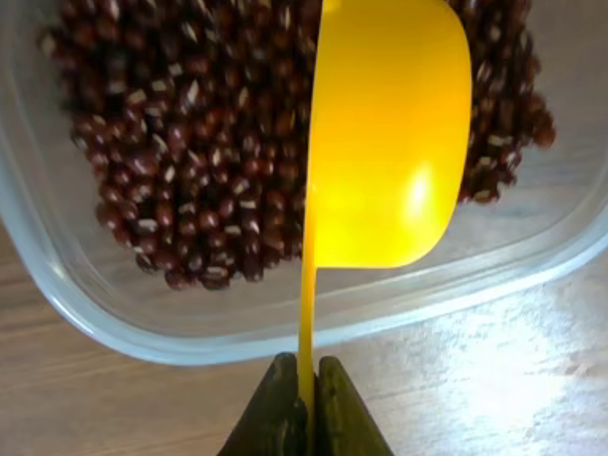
the yellow scoop at pixel (392,78) side relative to gripper (left/right) ... right
fingertips to the yellow scoop at pixel (392,78) along approach axis ... 2.9 cm
the yellow scoop at pixel (392,78) vert. offset from the gripper's centerline, wrist cam ... up 4.9 cm
